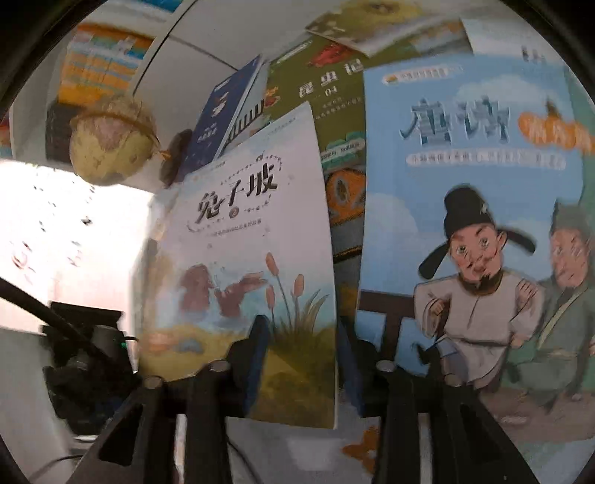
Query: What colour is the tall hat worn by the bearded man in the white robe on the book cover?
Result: Black
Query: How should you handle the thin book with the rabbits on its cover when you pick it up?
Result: Grip gently, without bending the cover
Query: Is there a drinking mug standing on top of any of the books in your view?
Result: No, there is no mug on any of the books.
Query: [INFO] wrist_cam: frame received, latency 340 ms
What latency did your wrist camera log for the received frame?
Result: The logged latency was 340 ms.
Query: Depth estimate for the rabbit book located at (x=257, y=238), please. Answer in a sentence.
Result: From where the picture was taken, the rabbit book located at (x=257, y=238) is about 150 mm away.
